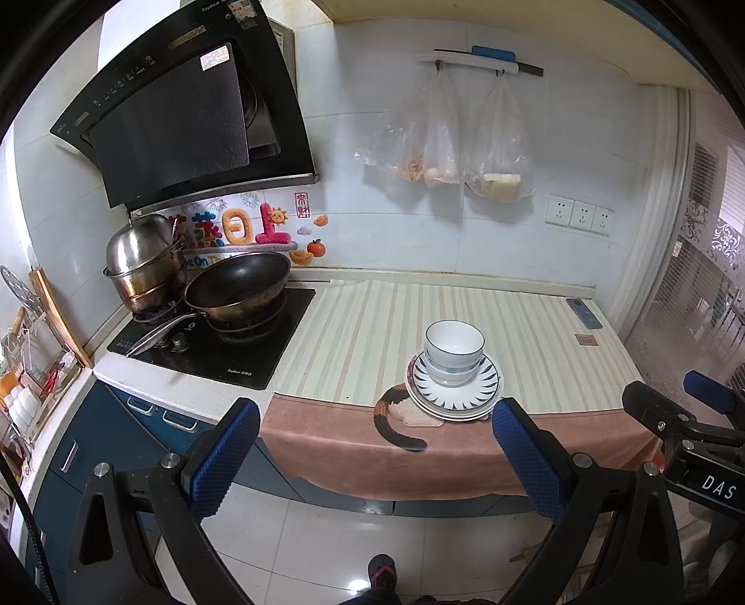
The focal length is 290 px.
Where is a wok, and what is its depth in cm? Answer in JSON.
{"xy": [233, 288], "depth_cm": 77.6}
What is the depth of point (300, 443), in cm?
50.2
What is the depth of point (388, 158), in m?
0.62
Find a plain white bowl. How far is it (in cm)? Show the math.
Pixel: (454, 343)
Edges: (425, 338), (482, 350)
Apparent span = sqrt((482 - 425)^2 + (350 - 338)^2) = 58 px
Real span: about 11.2 cm
Depth = focal length * real span / apparent span = 290 * 11.2 / 58 = 56.0 cm
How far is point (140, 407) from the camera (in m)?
0.60
